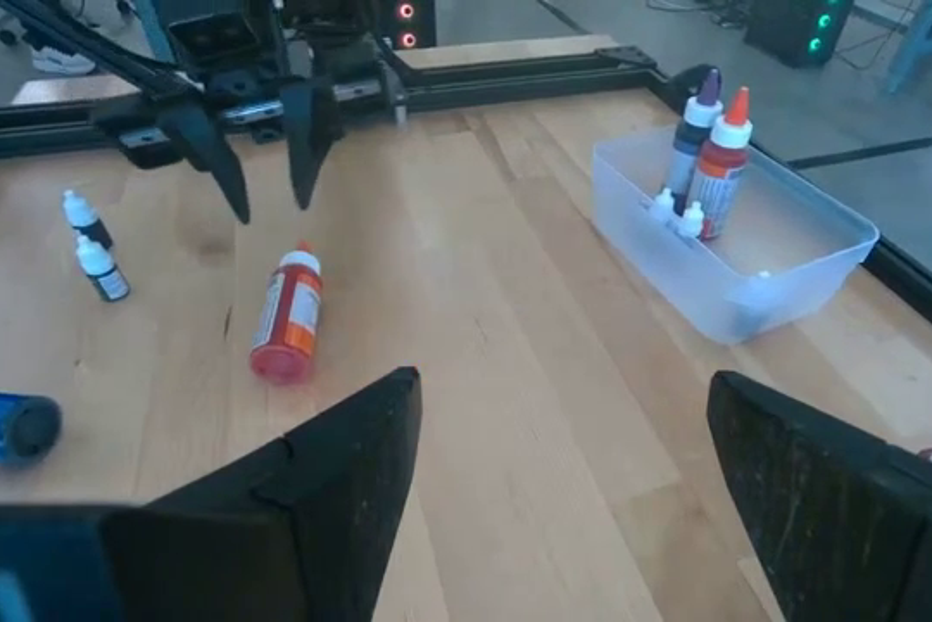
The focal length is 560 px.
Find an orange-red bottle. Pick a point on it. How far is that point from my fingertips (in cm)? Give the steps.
Where the fingertips would meet: pixel (567, 402), depth ≈ 10.9 cm
Orange-red bottle: pixel (282, 355), depth ≈ 33.0 cm
Ahead = object depth − fingertip depth = 33.0 − 10.9 = 22.1 cm
Right of the fingertips ≈ -14.7 cm
Down from the fingertips ≈ 1.0 cm
Total distance = √(ahead² + right² + down²) = √(22.1² + (-14.7)² + 1.0²) = 26.6 cm
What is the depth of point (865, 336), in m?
0.395
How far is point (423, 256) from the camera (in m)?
0.443
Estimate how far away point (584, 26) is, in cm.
340.2
